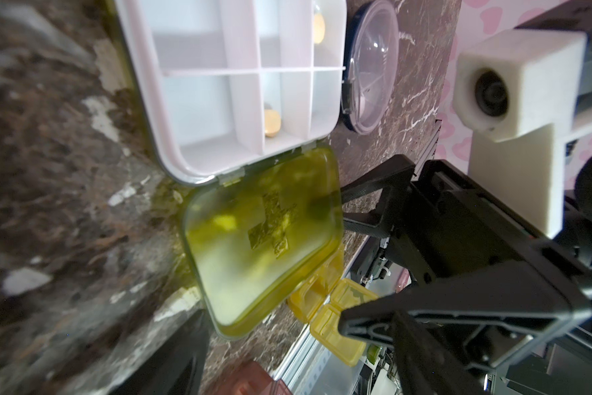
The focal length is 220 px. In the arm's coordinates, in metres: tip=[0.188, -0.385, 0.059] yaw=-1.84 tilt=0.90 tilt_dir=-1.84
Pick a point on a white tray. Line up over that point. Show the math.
White tray: pixel (225, 54)
Going straight down, the gripper lands at: (233, 269)
Offset right in the image ≈ 0.005 m (as if seen from straight overhead; perspective puts the point's pixel left of the landing spot)
Offset up in the image ≈ 0.094 m
Image right, in the arm's axes = (cos(yaw), sin(yaw)) = (cos(-1.84), sin(-1.84)) = (-0.266, -0.964)
Image up, in the arm's axes = (-sin(yaw), cos(yaw)) = (0.964, -0.266)
Move = offset right × image right + offset up × image up = 0.005 × (-0.266, -0.964) + 0.094 × (0.964, -0.266) = (0.089, -0.030) m
New position = tip + move = (0.188, -0.385) + (0.089, -0.030) = (0.277, -0.415) m
Length of the move = √(0.089² + (-0.030)²) = 0.094 m
Lined up before moving (within 0.02 m)? 0.094 ≥ 0.02, so no
